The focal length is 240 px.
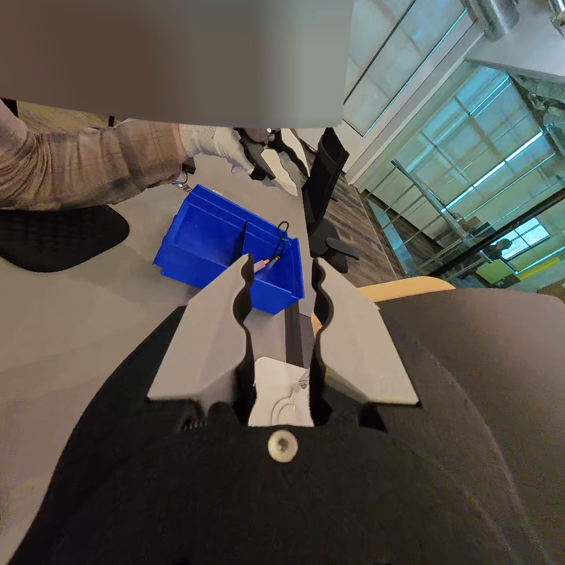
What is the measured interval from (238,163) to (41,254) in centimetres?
32.4

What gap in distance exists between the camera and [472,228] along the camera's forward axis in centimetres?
486.7

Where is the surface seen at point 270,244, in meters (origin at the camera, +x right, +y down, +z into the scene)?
(-0.033, -0.103, 0.654)

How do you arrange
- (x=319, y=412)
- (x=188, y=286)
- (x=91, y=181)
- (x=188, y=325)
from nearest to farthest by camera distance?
(x=188, y=325) < (x=91, y=181) < (x=319, y=412) < (x=188, y=286)

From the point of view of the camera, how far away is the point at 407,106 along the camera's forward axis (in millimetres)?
4288

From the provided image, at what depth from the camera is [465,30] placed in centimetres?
368.2

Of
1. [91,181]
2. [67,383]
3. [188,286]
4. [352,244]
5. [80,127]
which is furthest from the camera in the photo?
[352,244]

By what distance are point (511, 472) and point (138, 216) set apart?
2.296 ft

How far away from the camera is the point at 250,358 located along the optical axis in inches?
2.90

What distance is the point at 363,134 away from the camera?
15.576 feet

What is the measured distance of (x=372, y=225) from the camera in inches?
169.23

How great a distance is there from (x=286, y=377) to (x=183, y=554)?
0.47 m

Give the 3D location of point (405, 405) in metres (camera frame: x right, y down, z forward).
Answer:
(0.032, 0.032, 0.062)

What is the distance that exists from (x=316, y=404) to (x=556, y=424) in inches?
12.51

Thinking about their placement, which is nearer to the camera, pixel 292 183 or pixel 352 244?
pixel 292 183

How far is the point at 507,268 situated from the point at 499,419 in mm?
6122

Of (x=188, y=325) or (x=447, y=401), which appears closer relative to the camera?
(x=447, y=401)

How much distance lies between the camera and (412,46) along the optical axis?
384.6cm

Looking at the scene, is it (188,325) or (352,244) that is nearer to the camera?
(188,325)

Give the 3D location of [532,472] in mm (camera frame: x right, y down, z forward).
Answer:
(254, 194, 244)

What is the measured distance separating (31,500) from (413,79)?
5.92 meters

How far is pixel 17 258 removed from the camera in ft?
1.10

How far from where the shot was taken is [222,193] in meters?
0.86
